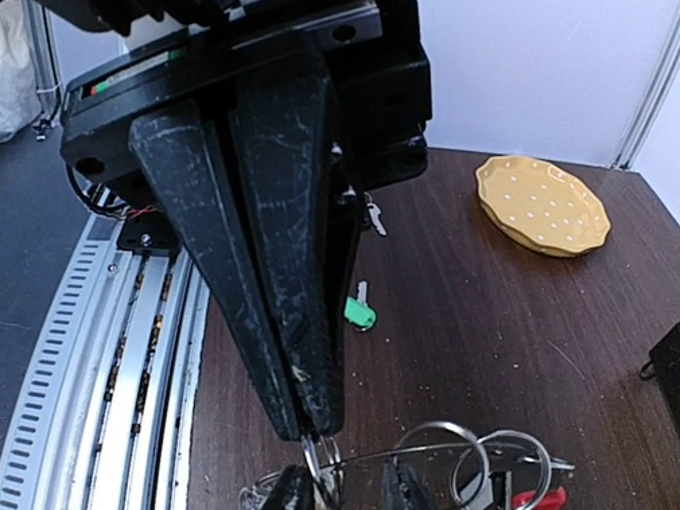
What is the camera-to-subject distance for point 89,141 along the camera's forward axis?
0.099 meters

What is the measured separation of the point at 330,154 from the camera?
0.099 meters

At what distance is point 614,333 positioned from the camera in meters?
0.441

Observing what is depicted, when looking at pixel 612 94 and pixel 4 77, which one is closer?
pixel 4 77

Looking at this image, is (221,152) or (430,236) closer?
(221,152)

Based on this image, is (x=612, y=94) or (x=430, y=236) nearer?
(x=430, y=236)

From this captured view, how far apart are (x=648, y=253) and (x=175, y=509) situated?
25.22 inches

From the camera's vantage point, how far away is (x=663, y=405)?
37.6 centimetres

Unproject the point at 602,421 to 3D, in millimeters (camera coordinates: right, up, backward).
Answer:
(247, -159, -364)

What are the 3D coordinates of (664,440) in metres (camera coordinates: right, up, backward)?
(0.319, -0.187, -0.348)

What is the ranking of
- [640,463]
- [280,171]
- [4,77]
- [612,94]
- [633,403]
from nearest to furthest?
[280,171] → [640,463] → [633,403] → [4,77] → [612,94]

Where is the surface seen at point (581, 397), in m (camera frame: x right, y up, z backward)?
(0.230, -0.138, -0.382)

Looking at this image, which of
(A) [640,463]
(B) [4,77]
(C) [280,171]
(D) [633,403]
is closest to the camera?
(C) [280,171]

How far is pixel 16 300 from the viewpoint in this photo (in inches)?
14.76

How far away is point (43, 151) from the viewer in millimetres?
541

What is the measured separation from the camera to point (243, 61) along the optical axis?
9.5 centimetres

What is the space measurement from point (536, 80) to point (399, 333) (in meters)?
0.495

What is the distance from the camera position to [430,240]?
1.672 ft

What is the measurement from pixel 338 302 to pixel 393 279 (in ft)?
1.150

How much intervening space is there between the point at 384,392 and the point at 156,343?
20.3cm

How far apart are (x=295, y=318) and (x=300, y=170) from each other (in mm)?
30

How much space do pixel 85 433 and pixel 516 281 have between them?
0.447 metres

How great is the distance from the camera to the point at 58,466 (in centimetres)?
28.1
